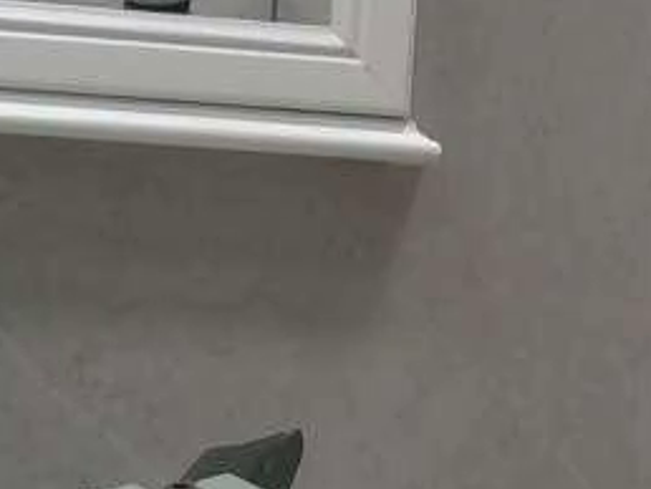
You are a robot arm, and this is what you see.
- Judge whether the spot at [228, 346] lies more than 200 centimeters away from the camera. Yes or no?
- No.
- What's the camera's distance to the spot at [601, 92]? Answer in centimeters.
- About 65 centimeters.
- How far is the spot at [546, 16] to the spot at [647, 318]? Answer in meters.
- About 0.22 meters.
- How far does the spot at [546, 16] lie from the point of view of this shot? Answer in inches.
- About 25 inches.
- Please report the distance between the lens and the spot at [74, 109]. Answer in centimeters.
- About 55 centimeters.
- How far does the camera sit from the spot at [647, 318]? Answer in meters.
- About 0.66 meters.
